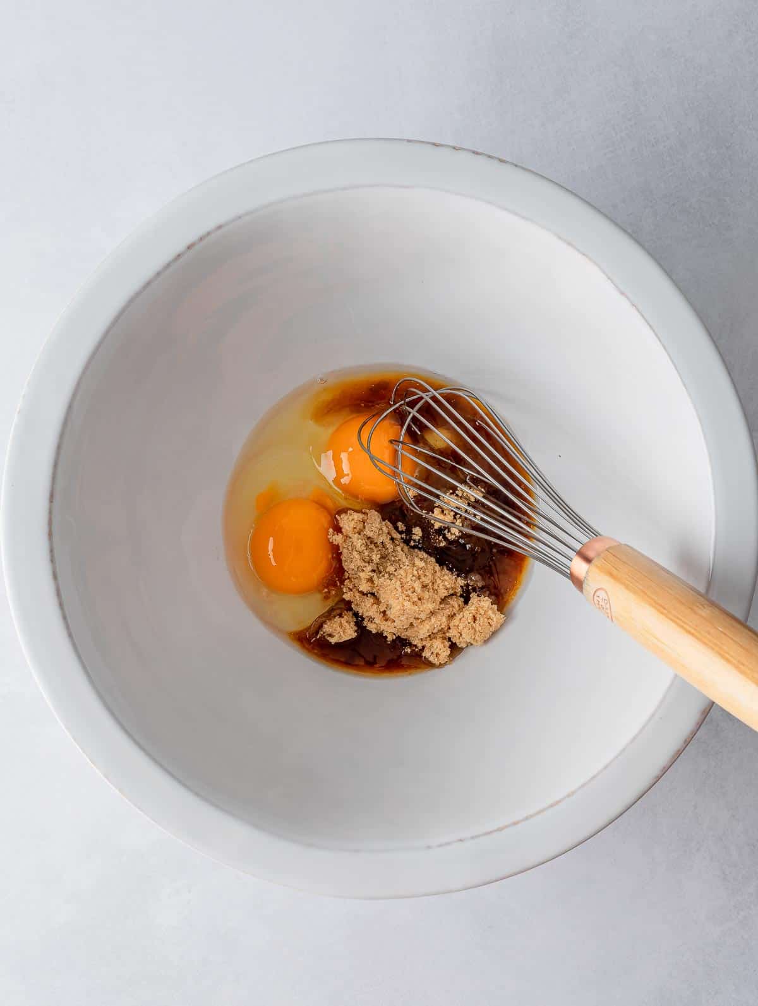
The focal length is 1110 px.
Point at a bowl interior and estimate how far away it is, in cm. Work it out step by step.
Position in the image: (198, 434)
Edges: (293, 836), (439, 192)
Size in the image = √((439 - 293)² + (836 - 192)²) = 660 px
Actual size ≈ 24.3 cm
Distance = focal length × actual size / size in the image = 1110 × 24.3 / 660 = 40.9 cm
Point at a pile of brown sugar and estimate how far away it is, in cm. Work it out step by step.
Position in the image: (403, 593)
Edges: (331, 536), (480, 643)
Size in the image = √((480 - 331)² + (643 - 536)²) = 183 px
Actual size ≈ 7.5 cm
Distance = focal length × actual size / size in the image = 1110 × 7.5 / 183 = 45.5 cm
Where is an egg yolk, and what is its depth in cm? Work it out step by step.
Position in the image: (292, 546)
Edges: (286, 593), (298, 499)
Size in the image = √((298 - 286)² + (593 - 499)²) = 95 px
Actual size ≈ 4.0 cm
Distance = focal length × actual size / size in the image = 1110 × 4.0 / 95 = 46.7 cm
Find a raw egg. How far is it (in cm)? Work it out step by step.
Position in the image: (359, 461)
Edges: (360, 412), (364, 499)
Size in the image = √((364 - 360)² + (499 - 412)²) = 87 px
Actual size ≈ 3.7 cm
Distance = focal length × actual size / size in the image = 1110 × 3.7 / 87 = 47.2 cm
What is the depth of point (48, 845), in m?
0.47
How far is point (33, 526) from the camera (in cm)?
36.9
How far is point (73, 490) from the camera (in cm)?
37.9
